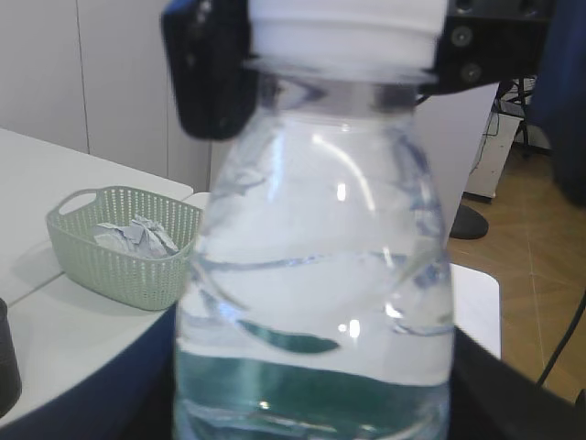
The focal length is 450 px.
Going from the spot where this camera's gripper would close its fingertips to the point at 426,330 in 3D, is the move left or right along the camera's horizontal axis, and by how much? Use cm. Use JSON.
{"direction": "right", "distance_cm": 2.3}

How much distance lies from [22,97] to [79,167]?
369 mm

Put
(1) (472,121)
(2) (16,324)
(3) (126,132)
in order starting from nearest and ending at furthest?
(2) (16,324) < (3) (126,132) < (1) (472,121)

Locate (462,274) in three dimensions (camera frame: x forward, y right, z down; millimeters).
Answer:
(791, 295, 122)

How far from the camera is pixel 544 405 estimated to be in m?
0.069

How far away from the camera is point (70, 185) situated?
88.9 centimetres

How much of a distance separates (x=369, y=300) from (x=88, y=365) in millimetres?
519

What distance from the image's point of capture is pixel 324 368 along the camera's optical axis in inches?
3.23

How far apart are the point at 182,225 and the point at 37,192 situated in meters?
0.351

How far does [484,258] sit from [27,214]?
2342 millimetres

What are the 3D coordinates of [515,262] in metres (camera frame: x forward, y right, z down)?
(2.547, 1.245, 0.325)

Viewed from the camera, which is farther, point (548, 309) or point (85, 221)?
point (548, 309)

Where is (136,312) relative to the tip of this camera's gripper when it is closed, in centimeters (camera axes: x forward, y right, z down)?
(47.6, -20.9, 11.0)

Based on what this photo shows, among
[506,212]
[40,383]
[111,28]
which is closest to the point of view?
[40,383]

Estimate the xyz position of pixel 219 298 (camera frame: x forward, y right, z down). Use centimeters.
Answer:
(8.5, -1.4, 1.8)

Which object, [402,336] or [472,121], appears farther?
[472,121]

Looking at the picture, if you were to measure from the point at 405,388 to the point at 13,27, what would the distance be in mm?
1302

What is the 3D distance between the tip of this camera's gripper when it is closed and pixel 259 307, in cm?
4.1

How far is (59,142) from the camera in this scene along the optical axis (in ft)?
4.336

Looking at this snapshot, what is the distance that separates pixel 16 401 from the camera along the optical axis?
0.456 metres

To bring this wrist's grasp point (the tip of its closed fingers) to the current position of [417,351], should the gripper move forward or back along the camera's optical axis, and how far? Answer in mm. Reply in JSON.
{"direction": "back", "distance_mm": 35}

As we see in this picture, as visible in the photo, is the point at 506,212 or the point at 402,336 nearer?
the point at 402,336

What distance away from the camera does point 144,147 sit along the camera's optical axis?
1.696 metres

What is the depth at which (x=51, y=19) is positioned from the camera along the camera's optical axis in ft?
3.878

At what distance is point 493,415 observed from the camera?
0.067 m

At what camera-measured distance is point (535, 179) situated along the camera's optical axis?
151.49 inches

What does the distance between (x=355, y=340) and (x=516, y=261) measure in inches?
109.75
